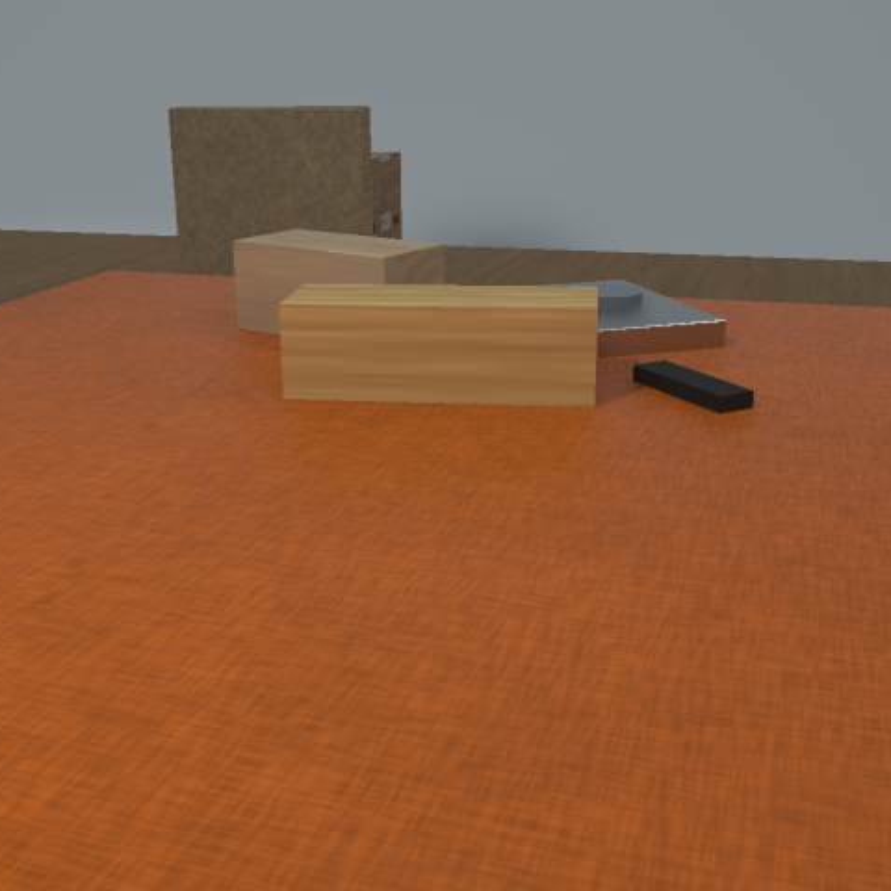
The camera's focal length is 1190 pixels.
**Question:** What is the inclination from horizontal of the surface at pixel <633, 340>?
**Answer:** around 90 degrees

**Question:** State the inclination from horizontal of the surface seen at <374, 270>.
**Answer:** around 90 degrees

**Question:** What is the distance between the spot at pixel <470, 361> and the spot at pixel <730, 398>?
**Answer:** around 11.0cm

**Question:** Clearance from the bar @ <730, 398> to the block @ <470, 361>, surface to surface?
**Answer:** around 1.7cm

